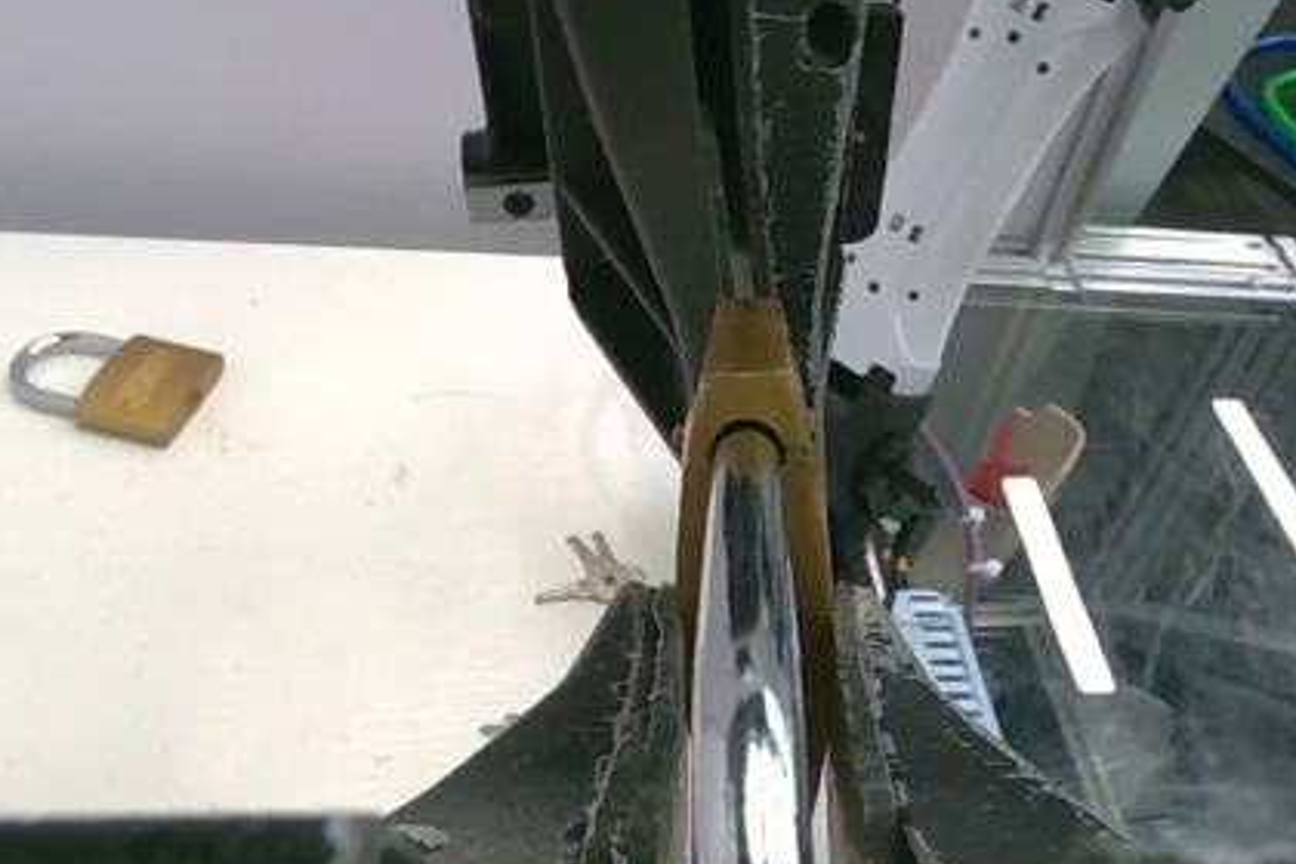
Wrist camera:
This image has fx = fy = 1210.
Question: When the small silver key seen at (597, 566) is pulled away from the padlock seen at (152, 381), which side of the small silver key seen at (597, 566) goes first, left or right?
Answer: right

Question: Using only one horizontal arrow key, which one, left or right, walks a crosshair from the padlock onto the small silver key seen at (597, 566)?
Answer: right

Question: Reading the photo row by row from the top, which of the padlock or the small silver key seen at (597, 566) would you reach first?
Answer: the padlock

